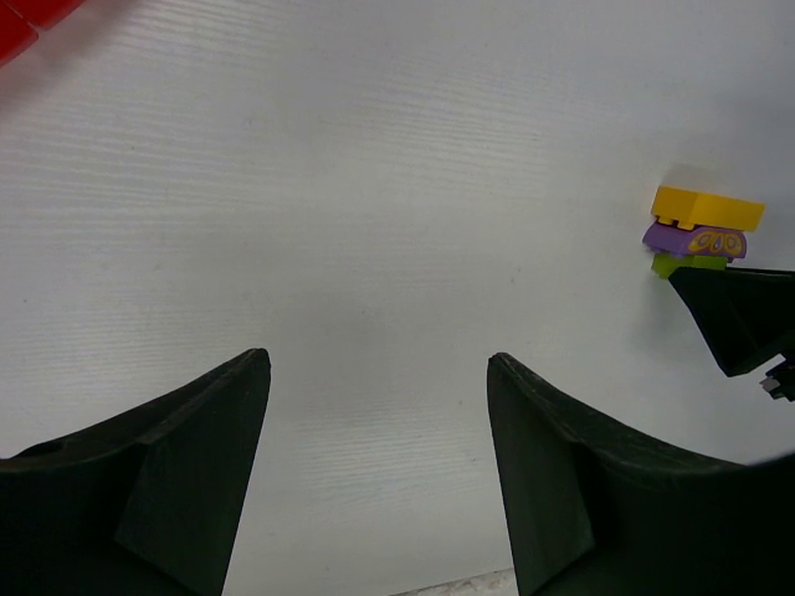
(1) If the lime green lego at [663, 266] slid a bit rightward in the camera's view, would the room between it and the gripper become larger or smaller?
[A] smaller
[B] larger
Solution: B
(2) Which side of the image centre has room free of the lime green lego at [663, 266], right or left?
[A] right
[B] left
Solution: B
